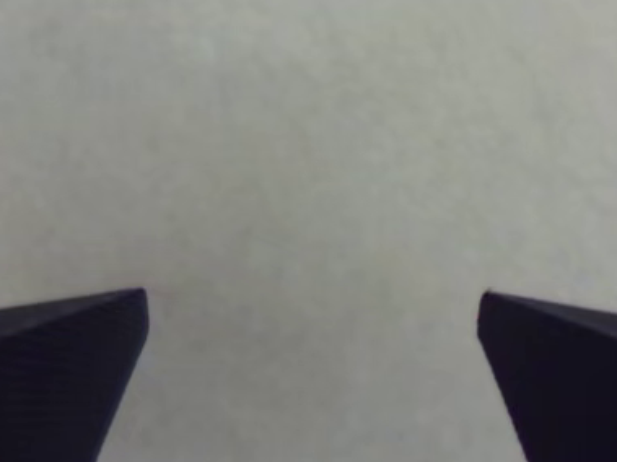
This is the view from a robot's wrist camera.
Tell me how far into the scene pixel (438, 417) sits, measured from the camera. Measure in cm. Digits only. 21.2
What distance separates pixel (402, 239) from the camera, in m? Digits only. 0.220
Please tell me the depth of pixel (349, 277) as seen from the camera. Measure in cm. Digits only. 20.8
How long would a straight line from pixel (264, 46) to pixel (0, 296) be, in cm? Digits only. 13.5
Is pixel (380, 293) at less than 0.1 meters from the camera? no
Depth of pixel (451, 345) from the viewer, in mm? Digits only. 220
